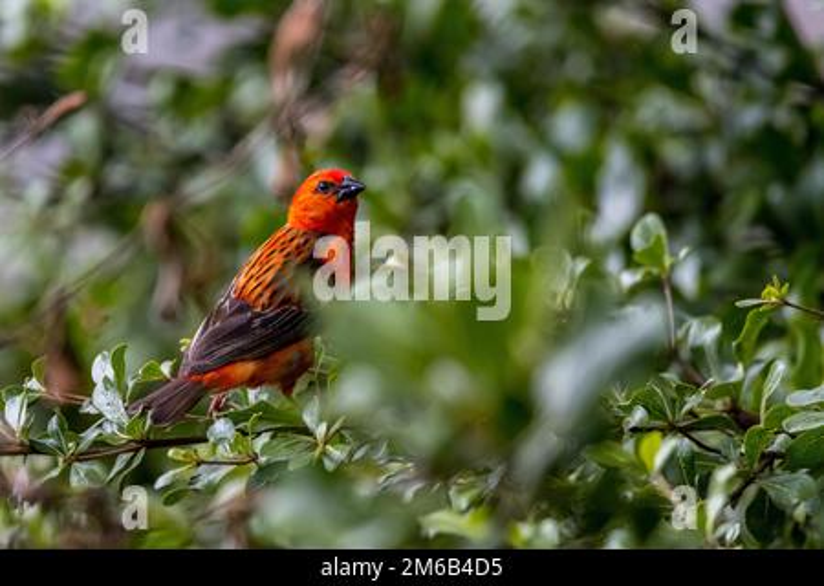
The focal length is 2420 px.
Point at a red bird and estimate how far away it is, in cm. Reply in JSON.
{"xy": [262, 306], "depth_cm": 93.5}
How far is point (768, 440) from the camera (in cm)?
96.1
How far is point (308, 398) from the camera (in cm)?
95.3
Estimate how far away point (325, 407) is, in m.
0.928
